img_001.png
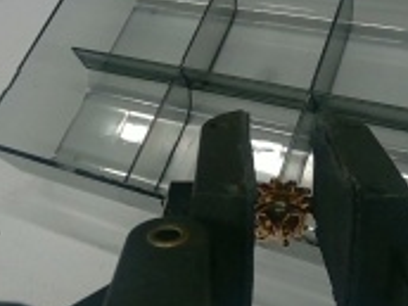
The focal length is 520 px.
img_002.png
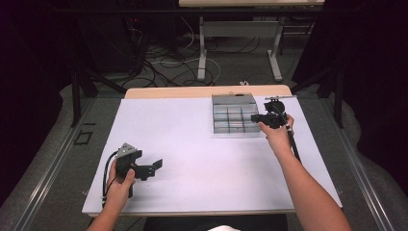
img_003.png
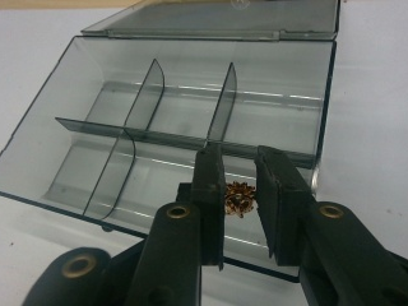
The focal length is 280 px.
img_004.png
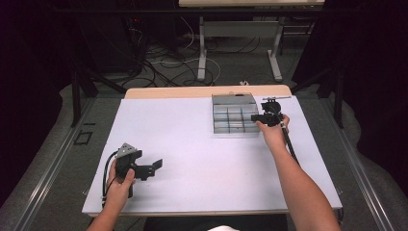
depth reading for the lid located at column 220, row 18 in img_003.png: 23.8 cm.
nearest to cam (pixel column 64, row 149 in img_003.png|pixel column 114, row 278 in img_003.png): Pixel column 114, row 278 in img_003.png.
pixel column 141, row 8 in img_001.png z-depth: 28.0 cm.
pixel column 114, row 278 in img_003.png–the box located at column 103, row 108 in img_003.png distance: 19.1 cm.
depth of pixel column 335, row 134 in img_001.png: 9.3 cm.
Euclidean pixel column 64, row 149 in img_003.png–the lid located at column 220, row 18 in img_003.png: 16.7 cm.
